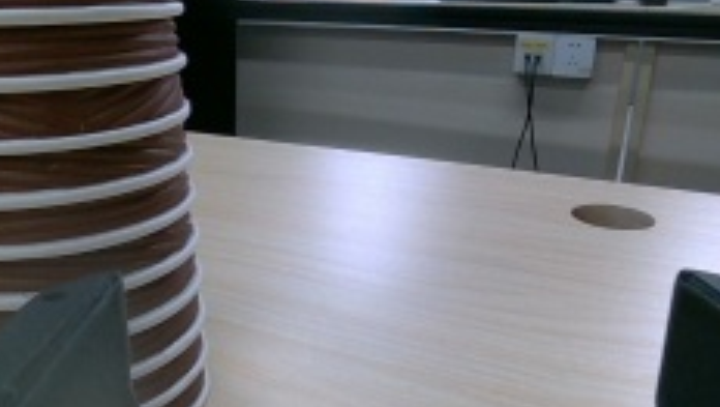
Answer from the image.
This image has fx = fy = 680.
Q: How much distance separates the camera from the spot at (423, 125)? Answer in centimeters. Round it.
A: 172 cm
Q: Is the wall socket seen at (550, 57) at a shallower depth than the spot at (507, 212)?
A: no
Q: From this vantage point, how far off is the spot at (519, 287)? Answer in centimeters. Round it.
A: 32 cm
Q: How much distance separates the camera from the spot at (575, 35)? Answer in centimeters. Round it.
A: 149 cm
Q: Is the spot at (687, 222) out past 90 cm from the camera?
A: no
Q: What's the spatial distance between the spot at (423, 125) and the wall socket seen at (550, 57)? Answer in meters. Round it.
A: 0.35 m
